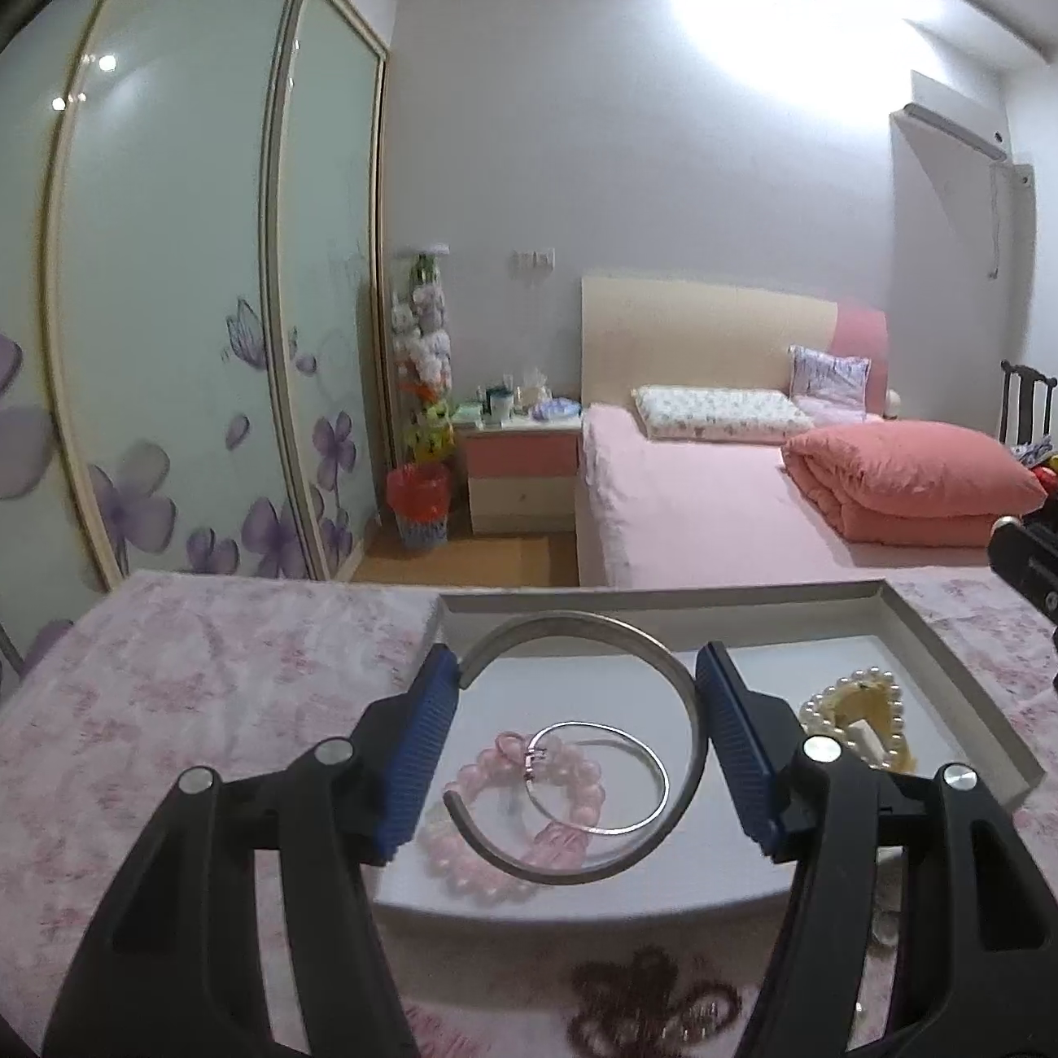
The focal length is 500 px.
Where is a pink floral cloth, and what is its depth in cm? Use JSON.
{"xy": [185, 670], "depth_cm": 26.7}
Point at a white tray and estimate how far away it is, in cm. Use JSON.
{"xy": [791, 640], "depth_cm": 32.2}
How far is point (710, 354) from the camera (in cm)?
200.3
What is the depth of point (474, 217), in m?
1.785
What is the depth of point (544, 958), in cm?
14.2
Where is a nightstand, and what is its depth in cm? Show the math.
Location: (520, 465)
Edge pixels: (519, 417), (519, 533)
Apparent size = 533 - 417 = 116 px
Physical size ≈ 47.0 cm
Depth = focal length × physical size / apparent size = 500 × 47.0 / 116 = 202.6 cm
